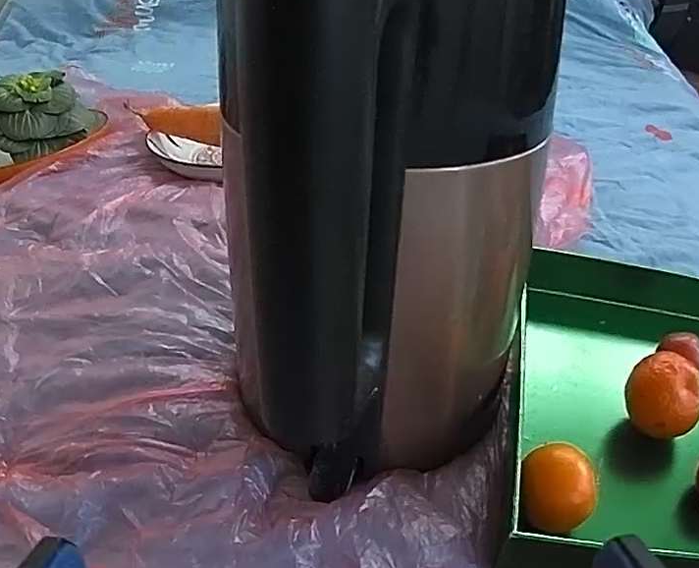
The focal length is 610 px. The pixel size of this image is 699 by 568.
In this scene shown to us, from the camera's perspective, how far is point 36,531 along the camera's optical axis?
22.5 cm

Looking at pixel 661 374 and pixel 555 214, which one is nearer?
pixel 661 374

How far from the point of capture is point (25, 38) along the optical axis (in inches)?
43.43

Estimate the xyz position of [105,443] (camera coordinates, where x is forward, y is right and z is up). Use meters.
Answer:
(0.273, -0.121, -0.076)

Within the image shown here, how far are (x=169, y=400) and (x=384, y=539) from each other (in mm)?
138

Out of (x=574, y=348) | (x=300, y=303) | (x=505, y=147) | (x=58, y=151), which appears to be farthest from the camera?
(x=58, y=151)

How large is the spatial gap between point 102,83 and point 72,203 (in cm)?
28.4

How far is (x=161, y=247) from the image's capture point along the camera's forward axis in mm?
402

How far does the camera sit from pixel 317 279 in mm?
145

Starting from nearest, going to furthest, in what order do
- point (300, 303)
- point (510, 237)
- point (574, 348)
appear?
point (300, 303)
point (510, 237)
point (574, 348)

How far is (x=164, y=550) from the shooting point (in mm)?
216

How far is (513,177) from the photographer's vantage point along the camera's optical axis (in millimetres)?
208

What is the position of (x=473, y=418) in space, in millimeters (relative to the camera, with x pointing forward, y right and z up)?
(280, 60, -63)

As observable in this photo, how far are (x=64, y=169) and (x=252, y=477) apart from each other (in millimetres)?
391

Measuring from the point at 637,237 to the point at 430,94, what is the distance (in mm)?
339

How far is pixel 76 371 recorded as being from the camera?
312 millimetres

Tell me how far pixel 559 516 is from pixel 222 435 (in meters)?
0.162

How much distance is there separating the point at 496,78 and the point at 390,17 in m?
0.050

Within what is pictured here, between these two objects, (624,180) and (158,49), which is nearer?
(624,180)

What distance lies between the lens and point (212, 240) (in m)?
0.408

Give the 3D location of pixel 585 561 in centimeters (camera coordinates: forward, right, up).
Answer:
(20.5, 9.4, -10.6)

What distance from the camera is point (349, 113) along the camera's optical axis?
0.125m

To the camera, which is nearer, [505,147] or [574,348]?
[505,147]
